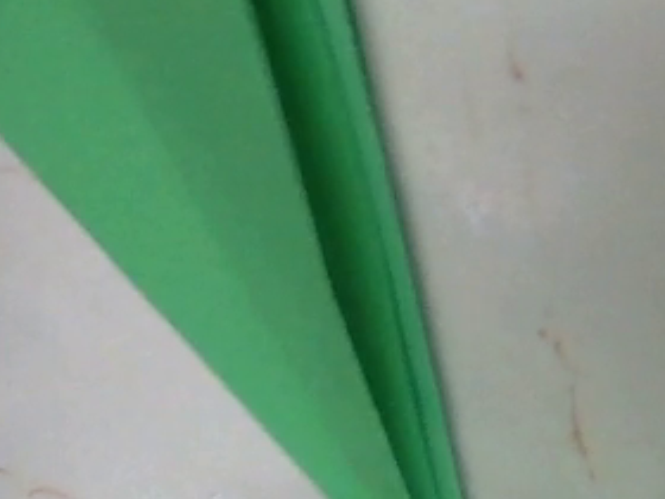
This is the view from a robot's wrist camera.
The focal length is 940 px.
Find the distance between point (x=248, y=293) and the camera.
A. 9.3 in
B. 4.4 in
B. 4.4 in
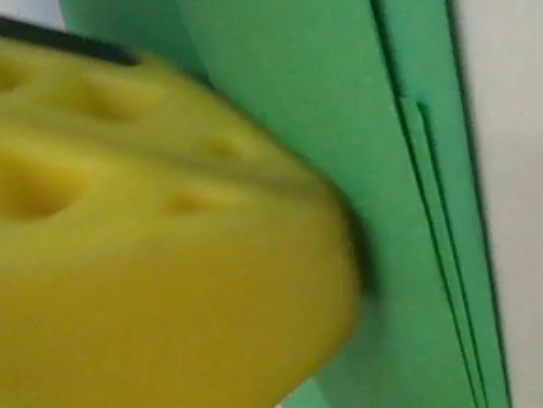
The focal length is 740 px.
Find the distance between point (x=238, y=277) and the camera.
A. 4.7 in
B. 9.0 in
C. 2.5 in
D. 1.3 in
C. 2.5 in
